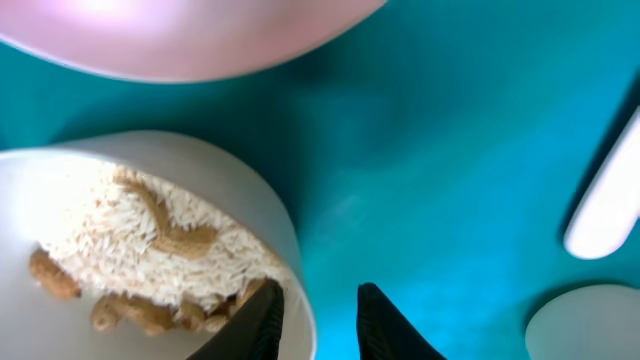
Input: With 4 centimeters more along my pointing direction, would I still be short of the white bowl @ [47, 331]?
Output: No.
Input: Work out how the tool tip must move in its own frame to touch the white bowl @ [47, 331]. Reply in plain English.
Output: In gripper coordinates, the offset from the fingertips to the white bowl @ [47, 331] is 4.1 inches to the left, 1.3 inches down and 0.6 inches forward.
